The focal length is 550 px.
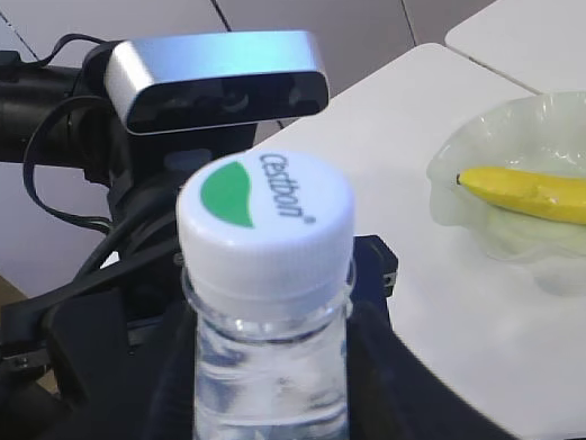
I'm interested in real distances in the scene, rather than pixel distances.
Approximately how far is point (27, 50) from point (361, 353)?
123.9cm

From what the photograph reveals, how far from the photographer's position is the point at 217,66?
200 mm

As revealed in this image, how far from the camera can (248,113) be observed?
0.214 metres

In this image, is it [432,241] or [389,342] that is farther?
[432,241]

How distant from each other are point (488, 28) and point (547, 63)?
13.5 centimetres

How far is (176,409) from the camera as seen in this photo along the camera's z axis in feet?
0.273

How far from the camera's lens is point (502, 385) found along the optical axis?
0.477 m

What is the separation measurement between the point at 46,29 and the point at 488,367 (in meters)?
1.059

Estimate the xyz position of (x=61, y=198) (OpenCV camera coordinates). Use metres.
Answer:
(-0.565, -0.052, 1.333)

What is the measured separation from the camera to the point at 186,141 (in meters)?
0.233

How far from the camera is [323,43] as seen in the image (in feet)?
4.448

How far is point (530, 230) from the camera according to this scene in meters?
0.554

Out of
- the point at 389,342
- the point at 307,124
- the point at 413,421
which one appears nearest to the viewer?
the point at 413,421

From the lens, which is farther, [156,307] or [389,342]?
[156,307]

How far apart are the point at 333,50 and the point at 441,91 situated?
2.209 feet

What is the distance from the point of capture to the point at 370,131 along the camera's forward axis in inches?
30.20

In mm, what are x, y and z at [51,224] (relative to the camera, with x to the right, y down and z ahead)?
(-608, 11, 1375)
